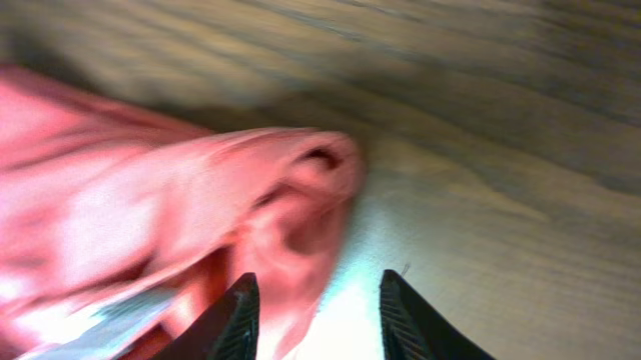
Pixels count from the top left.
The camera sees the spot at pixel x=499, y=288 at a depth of 0.147 meters.
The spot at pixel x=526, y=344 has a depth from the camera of 0.147 meters.
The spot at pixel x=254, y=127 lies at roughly 0.165 meters from the camera.
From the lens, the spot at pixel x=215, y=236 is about 0.138 meters away.
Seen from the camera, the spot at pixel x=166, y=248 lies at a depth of 0.145 meters.
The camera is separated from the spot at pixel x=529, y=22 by 0.136 meters.
